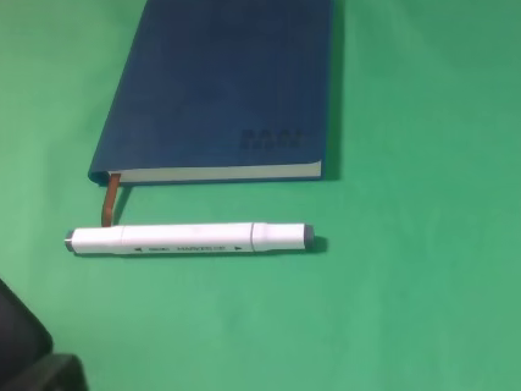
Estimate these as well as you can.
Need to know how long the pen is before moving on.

15.2 centimeters

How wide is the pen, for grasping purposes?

1.8 centimeters

